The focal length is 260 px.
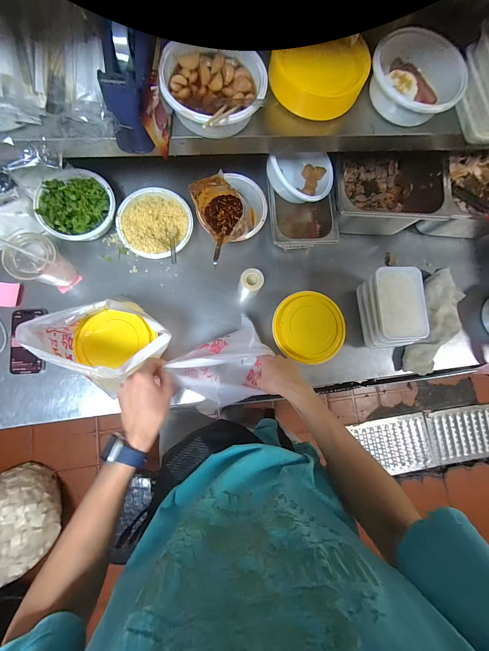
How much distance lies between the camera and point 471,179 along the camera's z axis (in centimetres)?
68.8

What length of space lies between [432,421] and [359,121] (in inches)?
66.92

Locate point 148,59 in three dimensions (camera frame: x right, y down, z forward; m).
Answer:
(-0.142, -0.394, 0.391)

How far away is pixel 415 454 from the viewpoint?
59.68 inches

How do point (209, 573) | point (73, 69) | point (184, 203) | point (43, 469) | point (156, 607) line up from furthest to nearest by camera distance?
1. point (43, 469)
2. point (184, 203)
3. point (73, 69)
4. point (209, 573)
5. point (156, 607)

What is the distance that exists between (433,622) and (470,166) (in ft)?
2.98

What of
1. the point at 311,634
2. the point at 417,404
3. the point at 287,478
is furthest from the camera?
the point at 417,404

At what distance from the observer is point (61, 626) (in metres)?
0.25

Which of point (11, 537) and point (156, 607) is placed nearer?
point (156, 607)

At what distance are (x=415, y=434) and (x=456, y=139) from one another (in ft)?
5.06

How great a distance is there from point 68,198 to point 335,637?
819 mm

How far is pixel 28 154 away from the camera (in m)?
0.44

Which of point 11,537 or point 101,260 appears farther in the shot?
point 11,537

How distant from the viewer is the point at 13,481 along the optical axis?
1.11 meters

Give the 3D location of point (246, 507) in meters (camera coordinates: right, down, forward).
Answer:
(0.002, 0.222, 0.321)

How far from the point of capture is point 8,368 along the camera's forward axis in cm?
59.9

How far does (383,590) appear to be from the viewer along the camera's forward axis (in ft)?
0.74

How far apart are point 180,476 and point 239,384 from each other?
25.2 centimetres

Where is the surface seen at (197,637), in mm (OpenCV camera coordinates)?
(-35, 228, 193)

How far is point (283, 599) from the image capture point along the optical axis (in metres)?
0.21

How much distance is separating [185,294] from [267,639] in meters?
0.59

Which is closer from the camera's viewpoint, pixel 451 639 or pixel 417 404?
pixel 451 639

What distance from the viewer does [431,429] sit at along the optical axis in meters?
1.57
